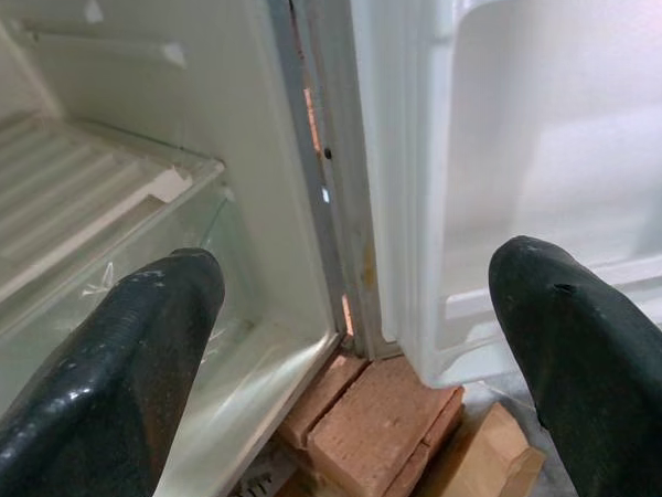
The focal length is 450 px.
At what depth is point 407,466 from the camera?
1.645 feet

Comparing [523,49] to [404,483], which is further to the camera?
[404,483]

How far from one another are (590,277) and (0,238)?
37.0cm

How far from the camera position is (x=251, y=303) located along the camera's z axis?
1.724ft

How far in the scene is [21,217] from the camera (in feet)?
1.104

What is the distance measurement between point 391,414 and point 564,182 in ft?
0.991

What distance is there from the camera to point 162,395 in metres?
0.070

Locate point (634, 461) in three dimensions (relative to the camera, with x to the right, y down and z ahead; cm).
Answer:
(4.1, 2.9, 6.1)

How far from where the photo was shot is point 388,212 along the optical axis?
1.107ft

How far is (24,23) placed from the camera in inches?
16.89

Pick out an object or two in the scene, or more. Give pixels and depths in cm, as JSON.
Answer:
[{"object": "bricks", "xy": [375, 425], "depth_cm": 50.0}]

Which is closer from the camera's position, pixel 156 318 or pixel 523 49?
pixel 156 318

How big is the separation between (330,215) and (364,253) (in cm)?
4.5

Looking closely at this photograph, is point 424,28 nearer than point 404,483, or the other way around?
point 424,28

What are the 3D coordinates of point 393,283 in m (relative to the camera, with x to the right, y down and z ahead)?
(0.054, 0.031, 0.400)

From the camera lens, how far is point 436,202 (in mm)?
269

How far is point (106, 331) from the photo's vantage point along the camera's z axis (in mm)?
62

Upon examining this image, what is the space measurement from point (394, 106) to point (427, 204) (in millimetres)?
61
